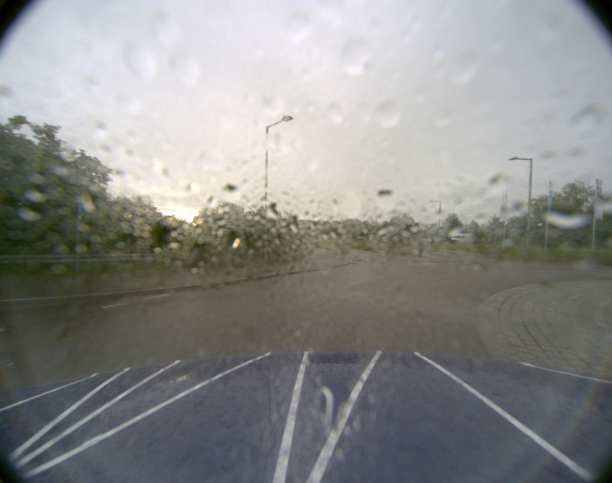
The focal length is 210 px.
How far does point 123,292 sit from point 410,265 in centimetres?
1486

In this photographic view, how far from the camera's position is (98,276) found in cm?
851

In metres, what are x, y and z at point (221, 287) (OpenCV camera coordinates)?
(-3.19, 1.63, 7.99)

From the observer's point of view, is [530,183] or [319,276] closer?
[319,276]

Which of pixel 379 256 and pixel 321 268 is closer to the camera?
pixel 321 268

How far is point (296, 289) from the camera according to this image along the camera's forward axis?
7904mm

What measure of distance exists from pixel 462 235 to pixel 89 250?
195ft

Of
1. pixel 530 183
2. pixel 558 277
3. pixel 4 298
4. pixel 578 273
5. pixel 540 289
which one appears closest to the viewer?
pixel 4 298

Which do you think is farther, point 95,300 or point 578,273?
point 578,273

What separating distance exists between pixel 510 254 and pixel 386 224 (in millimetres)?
43293

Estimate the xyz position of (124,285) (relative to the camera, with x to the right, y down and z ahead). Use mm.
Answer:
(-6314, 1433, 7433)

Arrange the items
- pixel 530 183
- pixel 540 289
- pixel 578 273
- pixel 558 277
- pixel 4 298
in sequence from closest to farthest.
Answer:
pixel 4 298 < pixel 540 289 < pixel 558 277 < pixel 578 273 < pixel 530 183

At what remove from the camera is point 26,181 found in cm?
919

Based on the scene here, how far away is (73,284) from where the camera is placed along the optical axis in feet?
23.8

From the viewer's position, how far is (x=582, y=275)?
987 cm

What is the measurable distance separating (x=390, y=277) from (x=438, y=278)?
2.01m

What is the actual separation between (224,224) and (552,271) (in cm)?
2599

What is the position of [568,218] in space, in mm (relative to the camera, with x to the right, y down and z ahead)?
(41871, -3994, 34412)

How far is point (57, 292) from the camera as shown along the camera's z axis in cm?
639

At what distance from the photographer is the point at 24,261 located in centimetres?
783

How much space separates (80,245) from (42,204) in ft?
6.17

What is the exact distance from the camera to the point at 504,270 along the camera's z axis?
11.8 m

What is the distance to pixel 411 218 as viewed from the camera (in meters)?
78.3
